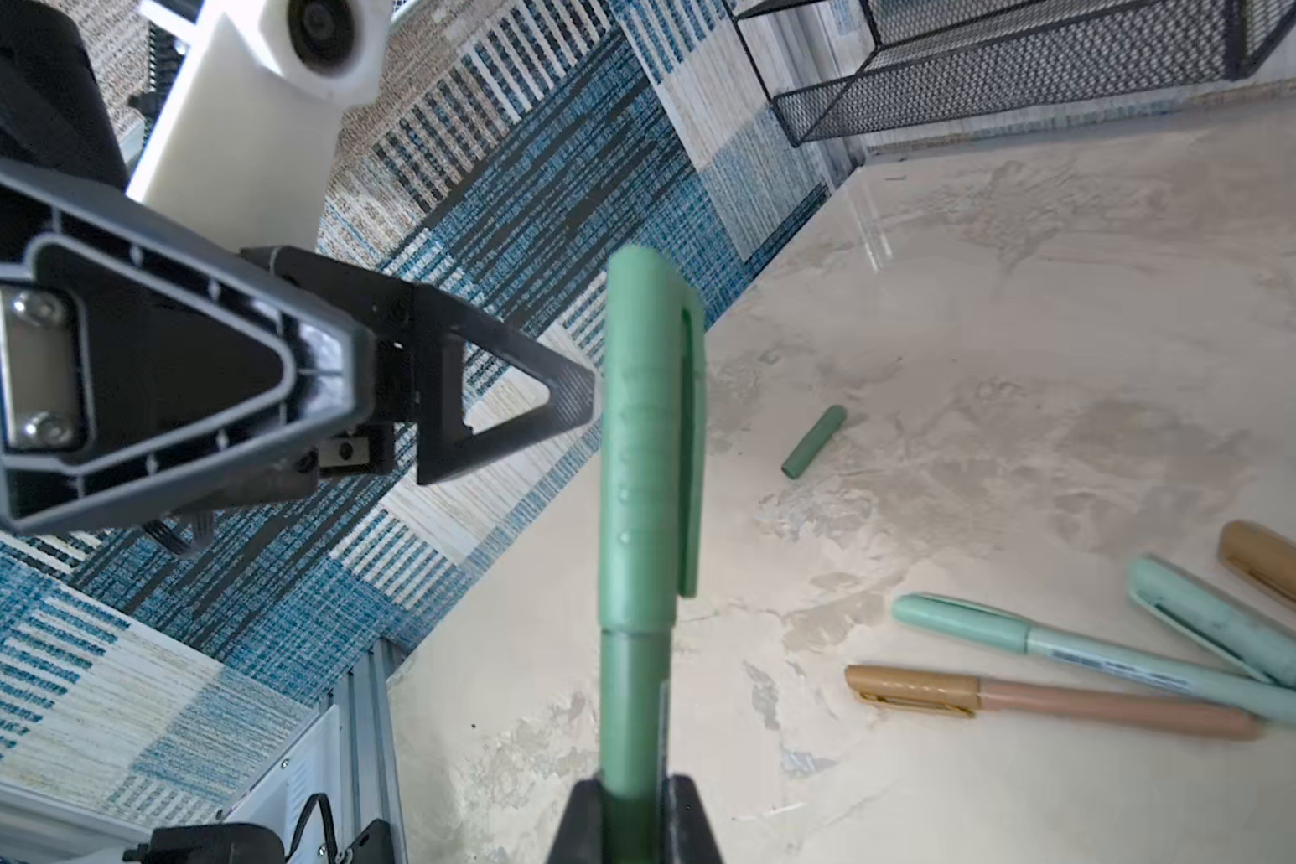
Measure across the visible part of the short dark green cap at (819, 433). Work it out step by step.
Physical size ≈ 6.1 cm
Opposite edges: (785, 475), (843, 406)
Size in the image = sqrt((843 - 785)^2 + (475 - 406)^2) = 90 px
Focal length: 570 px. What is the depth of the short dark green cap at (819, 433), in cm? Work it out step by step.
Distance from the camera = focal length * physical size / size in the image = 570 * 6.1 / 90 = 38.6 cm
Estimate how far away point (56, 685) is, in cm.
50.7
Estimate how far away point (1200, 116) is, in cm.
36.9
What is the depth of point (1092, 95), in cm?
31.9
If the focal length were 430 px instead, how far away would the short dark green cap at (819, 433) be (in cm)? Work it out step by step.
Distance from the camera = focal length * physical size / size in the image = 430 * 6.1 / 90 = 29.1 cm
